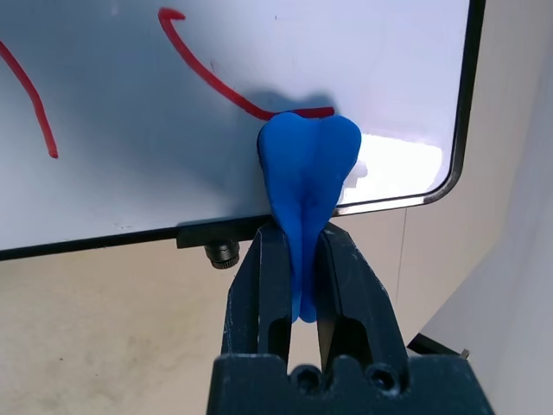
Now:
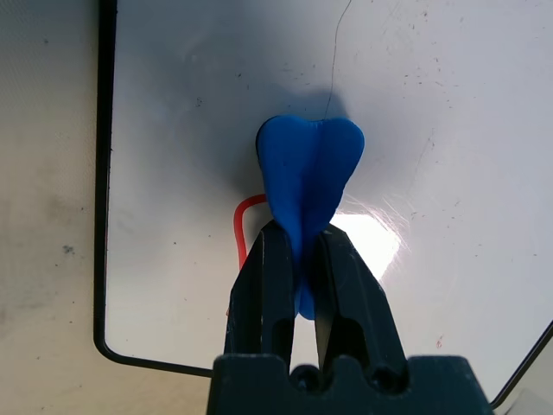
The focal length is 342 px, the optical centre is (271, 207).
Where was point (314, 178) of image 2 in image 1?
moved
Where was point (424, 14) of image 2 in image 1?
out of view
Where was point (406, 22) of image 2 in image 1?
out of view
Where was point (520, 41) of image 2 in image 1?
out of view
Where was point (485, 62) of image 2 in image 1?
out of view
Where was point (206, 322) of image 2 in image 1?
[52, 184]
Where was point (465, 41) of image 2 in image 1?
out of view
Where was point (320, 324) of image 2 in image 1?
on the gripper
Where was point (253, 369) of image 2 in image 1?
on the gripper
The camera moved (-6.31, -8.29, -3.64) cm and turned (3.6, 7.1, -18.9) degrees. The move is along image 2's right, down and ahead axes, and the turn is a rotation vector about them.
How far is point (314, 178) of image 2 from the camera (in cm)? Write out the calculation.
Match in image 1: it moved, so can't triangulate
Depth by eye ≈ 10.9 cm
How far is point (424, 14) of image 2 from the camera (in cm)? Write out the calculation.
Match in image 1: out of view, so can't triangulate
Depth by eye ≈ 10.6 cm
